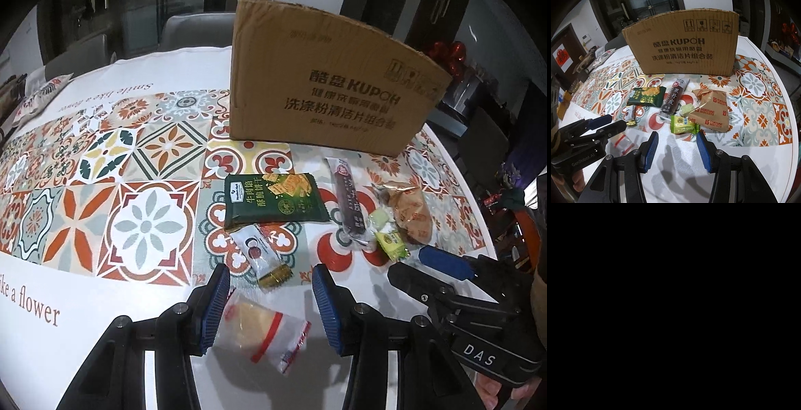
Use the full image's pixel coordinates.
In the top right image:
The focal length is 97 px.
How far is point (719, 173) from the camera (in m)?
0.053
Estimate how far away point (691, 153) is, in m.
0.135
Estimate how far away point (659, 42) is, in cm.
15.8
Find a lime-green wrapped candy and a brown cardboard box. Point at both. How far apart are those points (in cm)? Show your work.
Lime-green wrapped candy: at (683, 125), depth ~ 14.4 cm
Brown cardboard box: at (683, 47), depth ~ 15.9 cm
Offset across the image ~ 14.3 cm
Depth offset = 15.9 - 14.4 = 1.5 cm
Total distance = sqrt(offset across the image**2 + depth offset**2) = sqrt(14.3**2 + 1.5**2) = 14.4 cm
